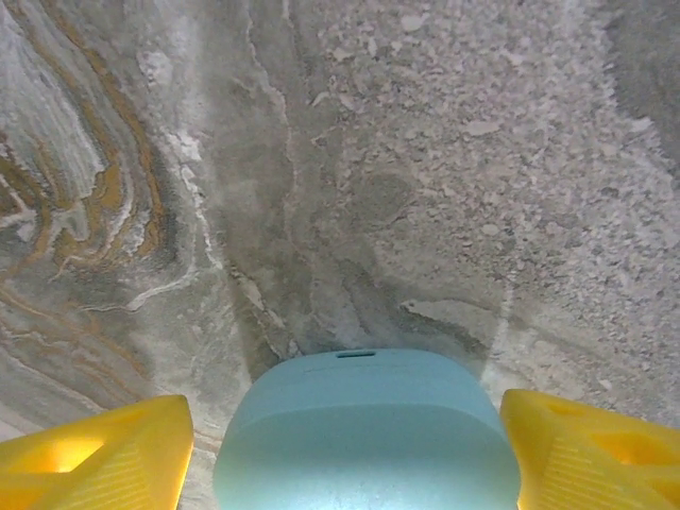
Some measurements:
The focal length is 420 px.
Query: The surface at (403, 205) is how far from the camera in cm? Number only.
Result: 8.5
Query: What distance separates the surface at (529, 198) from the camera in cm? Number only.
Result: 8.3
Query: I need to know if the surface at (116, 241) is closer than 6.4 centimeters to the camera. Return a boolean.
Result: false
Query: How far is the surface at (177, 408) from me, looking through this camera in cm? Number only.
Result: 8.7
Query: please estimate depth for the surface at (234, 468)
Give it in cm. Number only.
Result: 7.5
Query: Any idea how far the surface at (529, 198) is from the surface at (403, 205) in cm? Number only.
Result: 2.5
Query: The surface at (417, 250): more than 13 centimeters from the lens or not? Return a boolean.
Result: false
